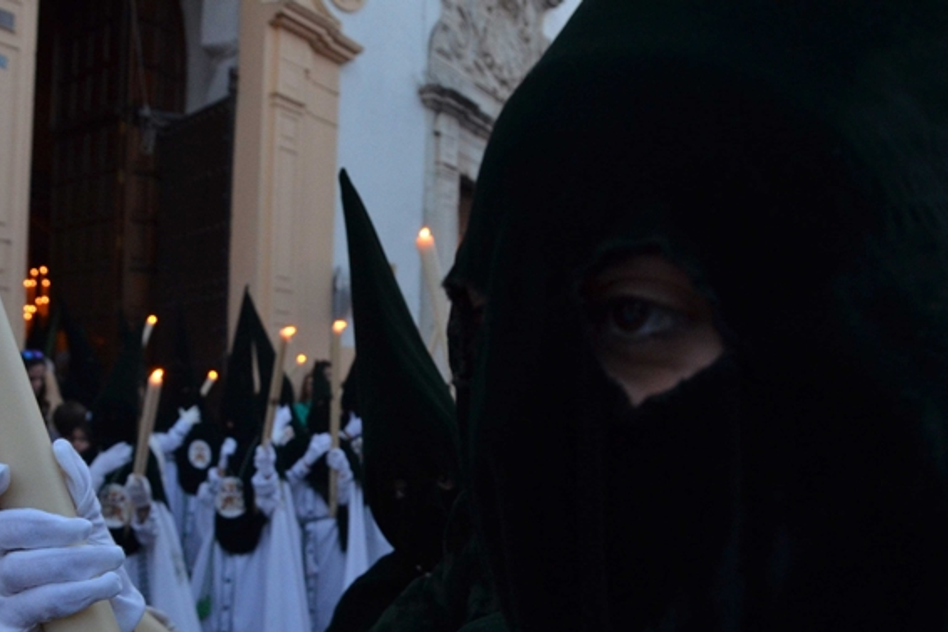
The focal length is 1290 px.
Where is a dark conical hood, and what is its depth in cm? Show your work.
Pixel: (399, 399)
Opposite edges: (345, 171), (429, 564)
Size in pixels = √((429 − 345)² + (564 − 171)²) = 402 px
True size ≈ 90.2 cm
Depth = focal length × true size / size in pixels = 1290 × 90.2 / 402 = 289.4 cm
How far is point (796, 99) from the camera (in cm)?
152.8
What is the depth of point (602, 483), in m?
1.588
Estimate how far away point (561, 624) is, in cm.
161.4
